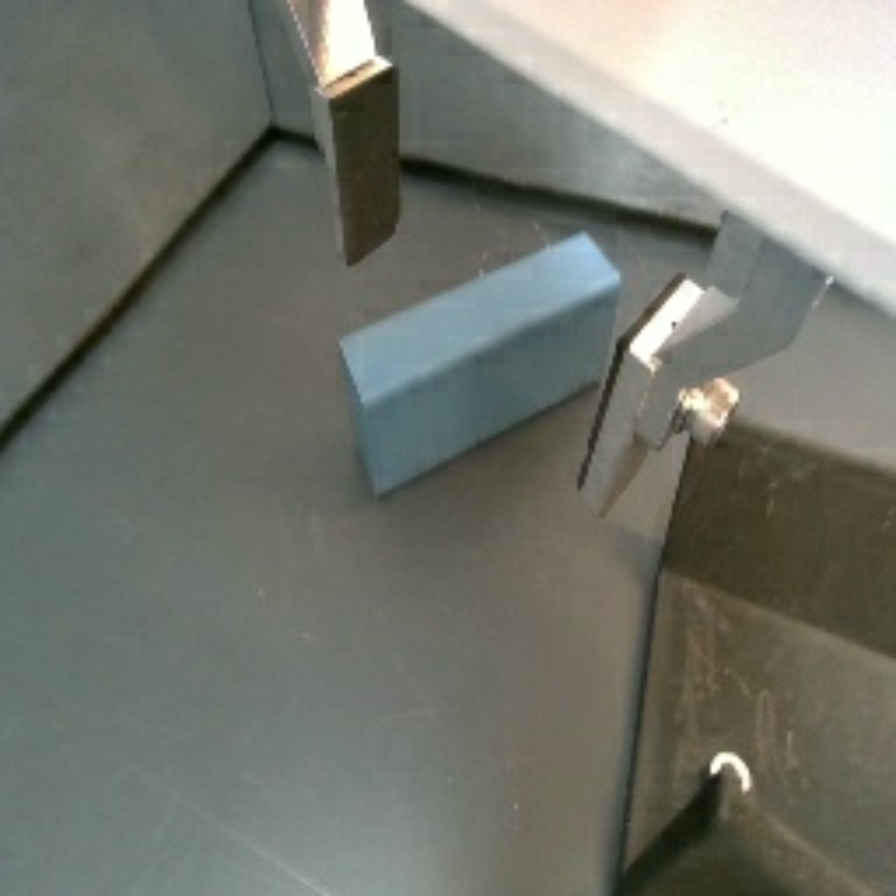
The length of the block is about 0.100 meters.
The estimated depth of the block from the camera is 0.179 meters.
